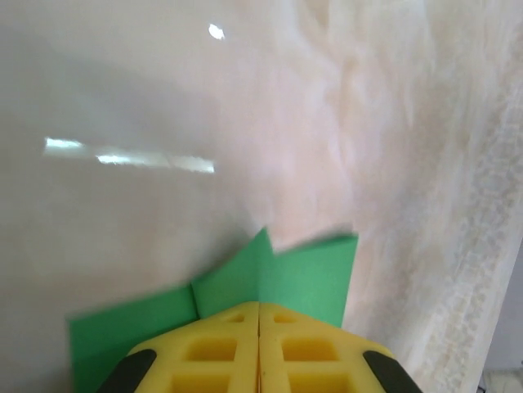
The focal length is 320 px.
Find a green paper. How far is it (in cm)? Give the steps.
Location: (102, 336)
Opposite edges: (72, 358), (189, 323)
Apparent size = √((189 − 72)² + (358 − 323)²) = 122 px
Actual size ≈ 2.5 cm
Depth = focal length × actual size ÷ apparent size = 320 × 2.5 ÷ 122 = 6.6 cm
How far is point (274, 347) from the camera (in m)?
0.07
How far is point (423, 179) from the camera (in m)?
0.16
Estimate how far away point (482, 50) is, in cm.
17.4
